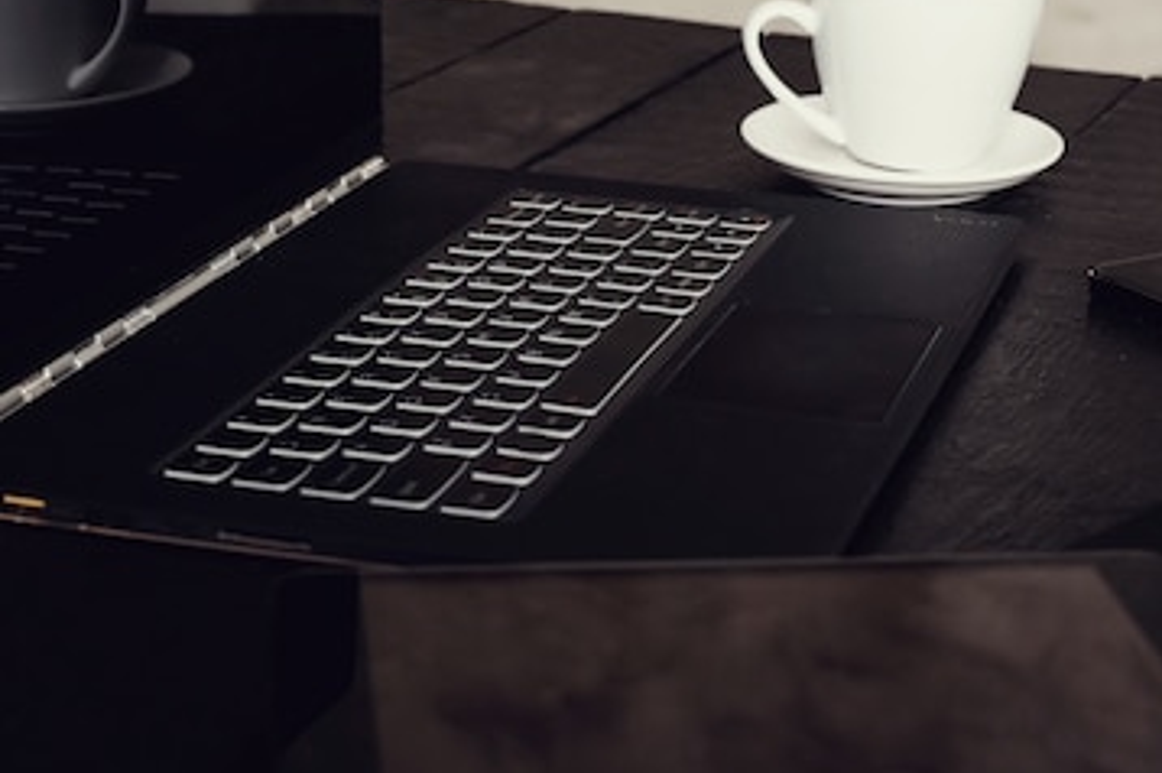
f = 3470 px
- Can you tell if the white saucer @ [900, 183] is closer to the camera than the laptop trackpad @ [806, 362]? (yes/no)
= no
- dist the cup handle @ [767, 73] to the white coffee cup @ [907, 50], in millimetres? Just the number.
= 82
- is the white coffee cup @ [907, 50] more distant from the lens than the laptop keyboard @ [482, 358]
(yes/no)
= yes
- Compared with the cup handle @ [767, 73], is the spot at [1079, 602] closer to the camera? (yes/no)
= yes
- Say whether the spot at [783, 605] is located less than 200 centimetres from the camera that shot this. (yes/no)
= yes
